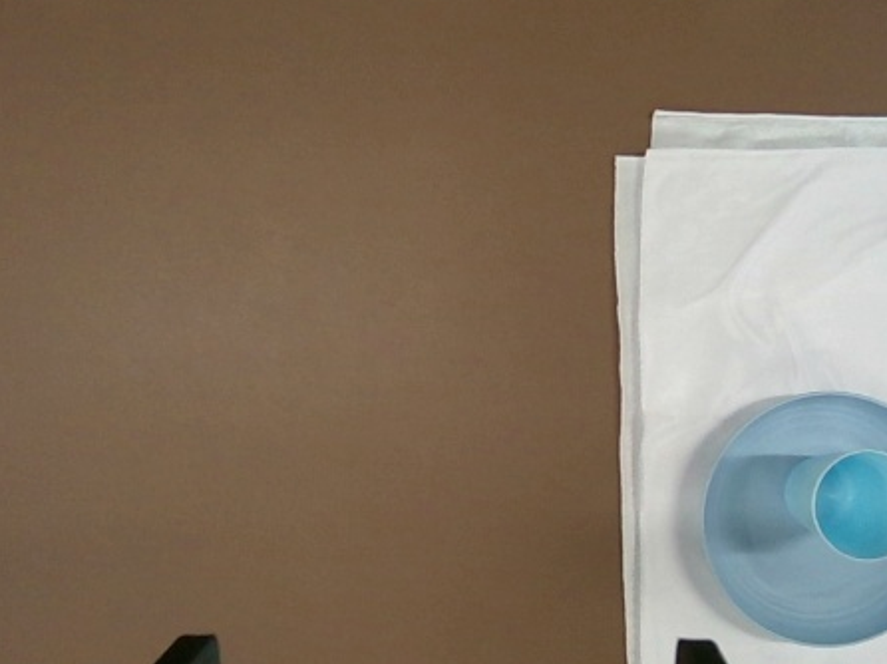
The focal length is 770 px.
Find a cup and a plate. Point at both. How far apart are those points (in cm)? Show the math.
Cup: pixel (868, 505), depth ≈ 57.1 cm
Plate: pixel (766, 569), depth ≈ 60.8 cm
Gap in the image plane ≈ 8.4 cm
Depth gap = 60.8 - 57.1 = 3.7 cm
Distance = √(gap in the image plane² + depth gap²) = √(8.4² + 3.7²) = 9.2 cm
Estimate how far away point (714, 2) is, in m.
0.611
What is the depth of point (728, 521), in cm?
60.7
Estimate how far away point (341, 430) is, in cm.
62.1
